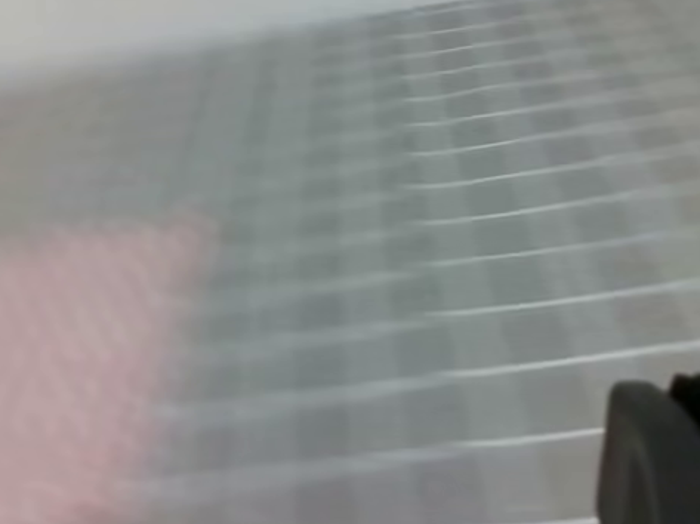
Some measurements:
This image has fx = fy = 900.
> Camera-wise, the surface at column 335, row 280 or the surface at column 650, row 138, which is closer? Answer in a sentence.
The surface at column 335, row 280 is closer.
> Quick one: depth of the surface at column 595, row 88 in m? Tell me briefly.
Approximately 0.609 metres.
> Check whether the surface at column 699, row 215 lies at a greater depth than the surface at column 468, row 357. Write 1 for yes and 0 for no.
1
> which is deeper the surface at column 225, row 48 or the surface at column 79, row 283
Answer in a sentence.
It's the surface at column 225, row 48.
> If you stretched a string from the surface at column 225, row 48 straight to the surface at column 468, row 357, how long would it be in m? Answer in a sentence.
My estimate is 0.482 metres.
